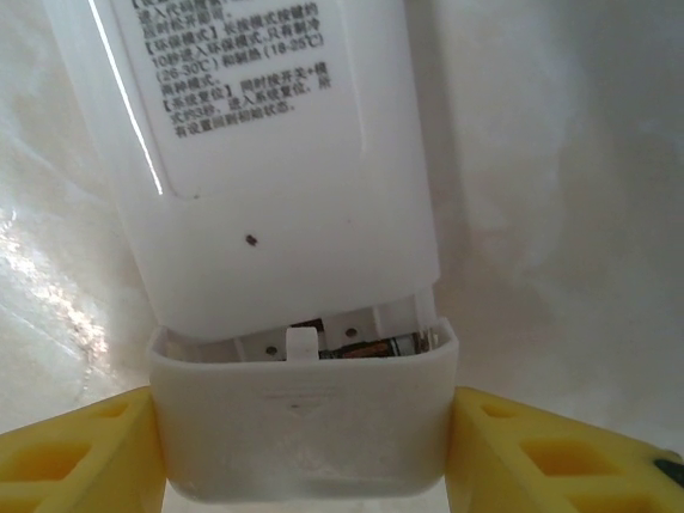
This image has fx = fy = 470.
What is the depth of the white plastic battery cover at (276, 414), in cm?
8.5
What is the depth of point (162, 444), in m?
0.09
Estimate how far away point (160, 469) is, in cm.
8.9
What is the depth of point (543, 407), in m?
0.12
